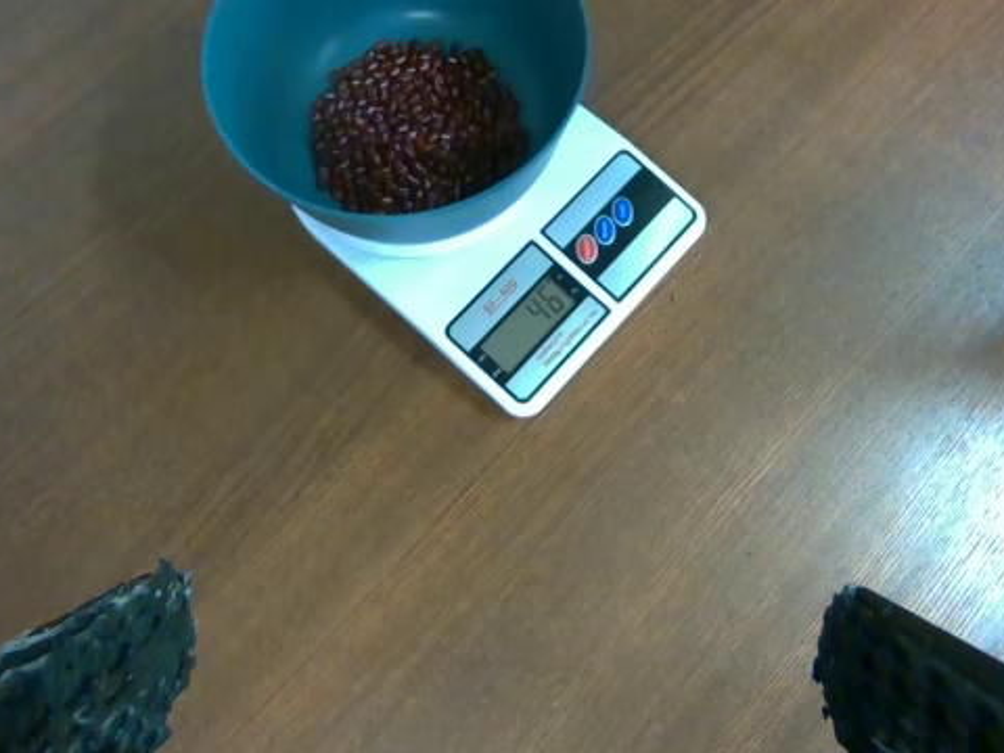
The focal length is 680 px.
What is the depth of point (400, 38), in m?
0.36
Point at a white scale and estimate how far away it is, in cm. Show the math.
Position in the image: (519, 291)
Edges: (409, 321), (595, 117)
Span in the image = √((595 − 409)² + (321 − 117)²) = 276 px
True span ≈ 15.2 cm
Distance from the camera = focal length × true span ÷ span in the image = 680 × 15.2 ÷ 276 = 37.4 cm
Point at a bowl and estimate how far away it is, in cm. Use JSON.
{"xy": [277, 40], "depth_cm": 33.1}
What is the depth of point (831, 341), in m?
0.36
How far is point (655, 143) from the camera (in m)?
0.39
